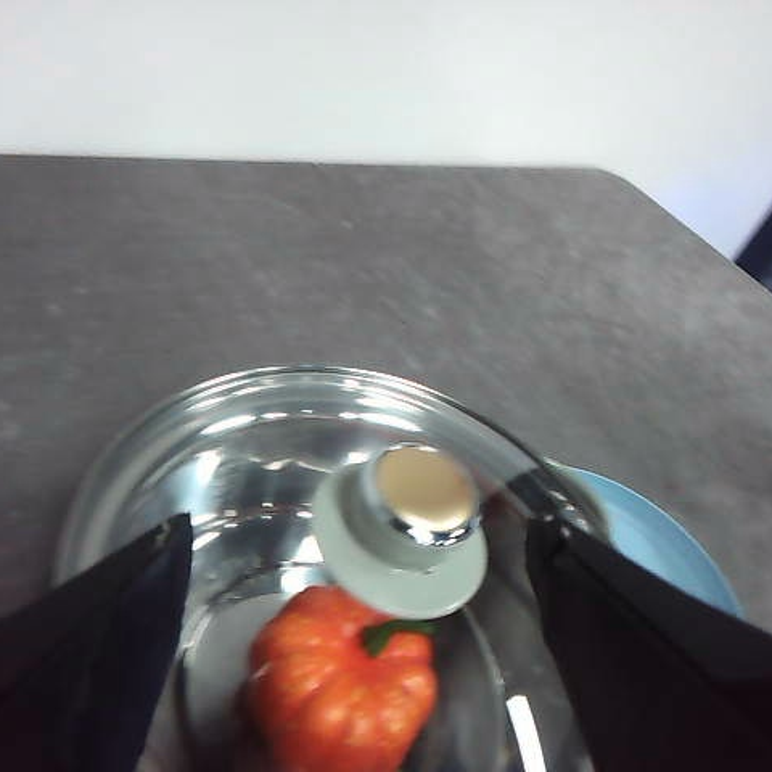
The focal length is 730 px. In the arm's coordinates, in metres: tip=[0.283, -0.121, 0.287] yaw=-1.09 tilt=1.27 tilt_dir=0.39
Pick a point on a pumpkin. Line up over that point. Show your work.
Pumpkin: at (343, 682)
Where the gripper would land: below the image
Error right in the image ~ 0.036 m
Error up in the image ~ 0.063 m
Image right, in the arm's axes = (cos(yaw), sin(yaw)) = (cos(-1.09), sin(-1.09)) = (0.462, -0.887)
Image up, in the arm's axes = (-sin(yaw), cos(yaw)) = (0.887, 0.462)
Move = error right * image right + error up * image up = 0.036 * (0.462, -0.887) + 0.063 * (0.887, 0.462) = (0.073, -0.003) m
Goal = tip + move = (0.283, -0.121) + (0.073, -0.003) = (0.356, -0.124) m
Length of the move = sqrt(0.073**2 + (-0.003)**2) = 0.073 m
Lined up before moving (within 0.02 m)? 0.073 >= 0.02, so no
